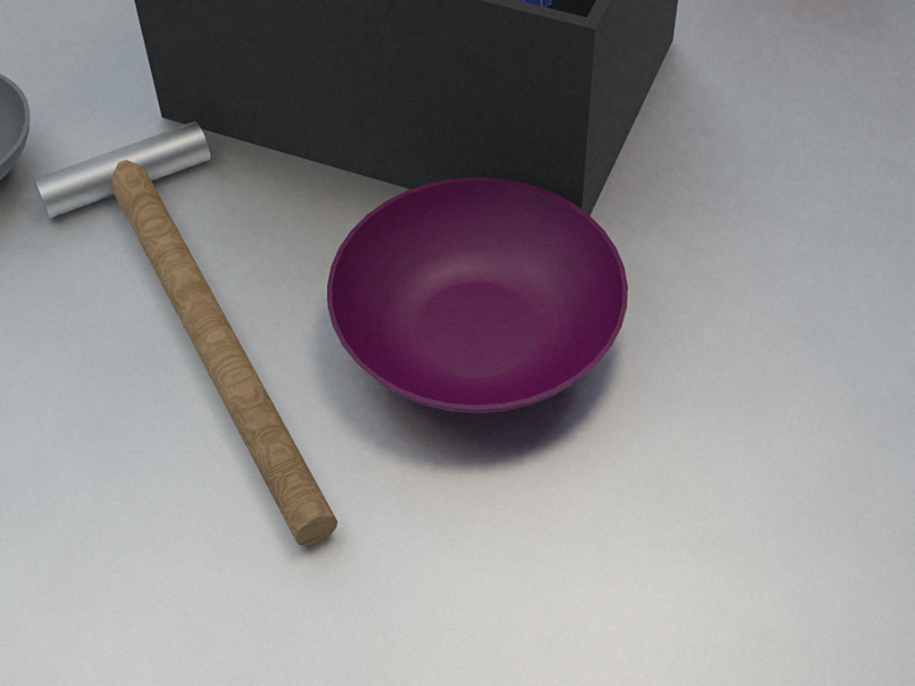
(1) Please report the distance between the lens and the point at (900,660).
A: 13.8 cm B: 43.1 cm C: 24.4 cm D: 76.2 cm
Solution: D
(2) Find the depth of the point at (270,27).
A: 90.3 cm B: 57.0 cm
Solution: A
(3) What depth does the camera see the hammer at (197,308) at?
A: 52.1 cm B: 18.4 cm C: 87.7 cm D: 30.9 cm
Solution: C
